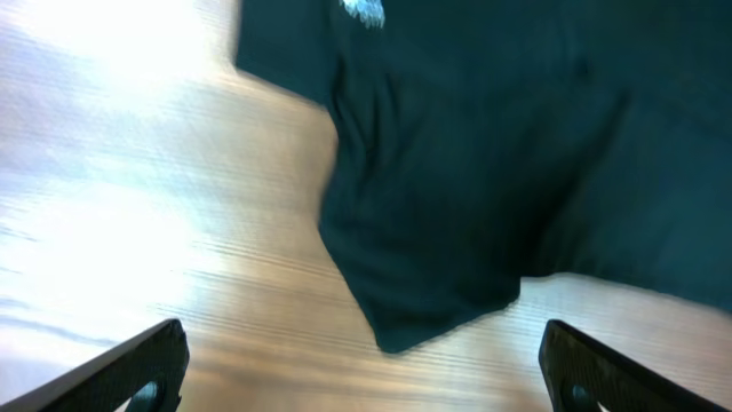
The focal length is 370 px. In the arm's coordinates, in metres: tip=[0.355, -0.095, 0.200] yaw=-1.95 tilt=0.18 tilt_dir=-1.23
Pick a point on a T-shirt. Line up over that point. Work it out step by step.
T-shirt: at (532, 112)
Spot straight below the gripper: (330, 160)
Error right in the image ≈ 0.164 m
Error up in the image ≈ 0.036 m
Image right, in the arm's axes = (cos(yaw), sin(yaw)) = (cos(-1.95), sin(-1.95)) = (-0.370, -0.929)
Image up, in the arm's axes = (-sin(yaw), cos(yaw)) = (0.929, -0.370)
Move = error right × image right + error up × image up = 0.164 × (-0.370, -0.929) + 0.036 × (0.929, -0.370) = (-0.027, -0.166) m
Goal = tip + move = (0.355, -0.095) + (-0.027, -0.166) = (0.328, -0.261) m
Distance to move = √((-0.027)² + (-0.166)²) = 0.168 m
Lined up before moving (within 0.02 m)? 0.168 ≥ 0.02, so no
